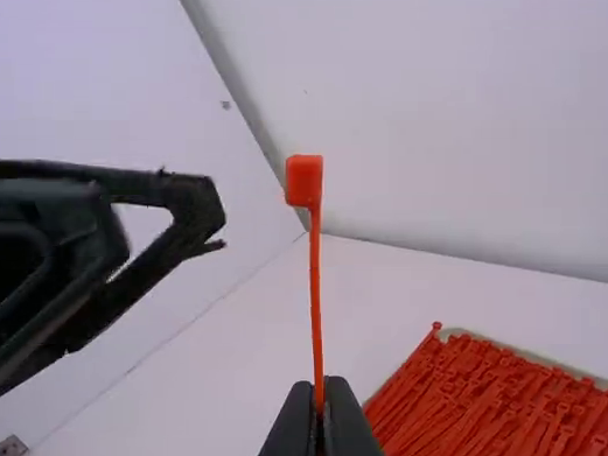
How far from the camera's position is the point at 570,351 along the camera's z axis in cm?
42.1

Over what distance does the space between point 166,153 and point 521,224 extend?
0.580 meters

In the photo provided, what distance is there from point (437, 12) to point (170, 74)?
0.493 m

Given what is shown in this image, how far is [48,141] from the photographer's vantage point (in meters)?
0.712

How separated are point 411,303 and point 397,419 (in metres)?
0.193

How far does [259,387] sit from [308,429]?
1.820 ft

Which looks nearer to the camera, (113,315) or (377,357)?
(113,315)

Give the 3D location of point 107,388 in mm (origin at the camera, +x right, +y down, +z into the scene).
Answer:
(-333, 274, 779)

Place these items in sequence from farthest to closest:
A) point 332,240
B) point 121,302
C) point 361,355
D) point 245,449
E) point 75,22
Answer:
point 332,240 → point 75,22 → point 361,355 → point 245,449 → point 121,302

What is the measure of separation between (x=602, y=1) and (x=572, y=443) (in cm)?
34.5

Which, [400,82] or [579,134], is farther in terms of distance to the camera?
[400,82]

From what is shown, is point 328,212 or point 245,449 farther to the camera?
point 328,212

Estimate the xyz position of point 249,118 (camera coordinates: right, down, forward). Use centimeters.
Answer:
(-10.5, -21.1, 89.1)

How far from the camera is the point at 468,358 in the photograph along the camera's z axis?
1.503 ft

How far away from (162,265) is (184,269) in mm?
718

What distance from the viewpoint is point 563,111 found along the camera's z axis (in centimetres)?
43.0

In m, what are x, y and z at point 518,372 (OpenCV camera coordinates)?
(0.200, 0.135, 0.415)

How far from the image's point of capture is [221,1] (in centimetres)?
77.4

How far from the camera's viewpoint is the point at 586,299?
466 millimetres

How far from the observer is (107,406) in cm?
72.7

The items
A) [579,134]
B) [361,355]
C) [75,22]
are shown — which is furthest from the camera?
[75,22]

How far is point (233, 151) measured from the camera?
0.875 m

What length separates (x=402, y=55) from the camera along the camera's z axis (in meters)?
0.544
